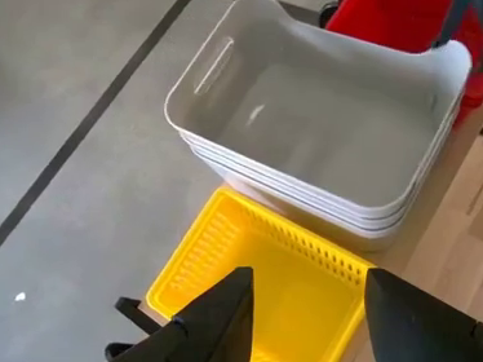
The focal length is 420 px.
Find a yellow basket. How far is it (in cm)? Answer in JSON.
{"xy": [309, 274], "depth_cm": 37.5}
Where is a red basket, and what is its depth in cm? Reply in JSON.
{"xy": [393, 10], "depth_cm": 43.5}
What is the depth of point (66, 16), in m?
2.163
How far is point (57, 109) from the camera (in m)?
1.930
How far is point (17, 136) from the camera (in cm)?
192.5
